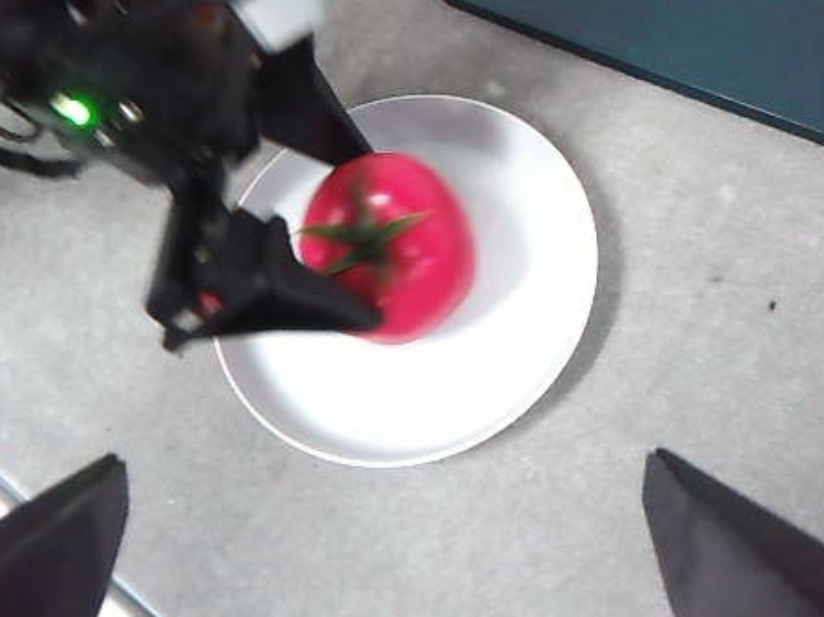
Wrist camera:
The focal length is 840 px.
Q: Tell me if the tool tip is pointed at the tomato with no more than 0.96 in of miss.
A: no
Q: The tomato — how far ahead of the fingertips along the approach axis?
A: 9.0 in
